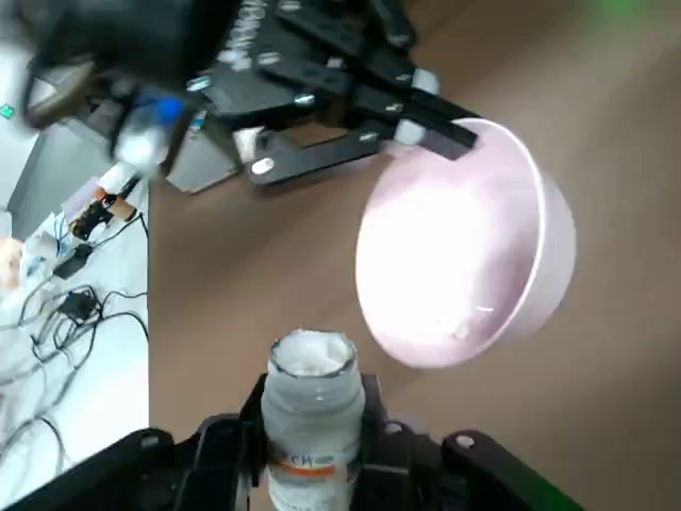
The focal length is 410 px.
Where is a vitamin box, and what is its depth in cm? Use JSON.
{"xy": [310, 394], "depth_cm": 11.7}
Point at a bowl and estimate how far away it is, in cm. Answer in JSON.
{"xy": [459, 267], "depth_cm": 27.1}
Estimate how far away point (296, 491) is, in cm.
12.4
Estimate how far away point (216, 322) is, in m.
0.643
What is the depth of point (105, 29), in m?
0.187
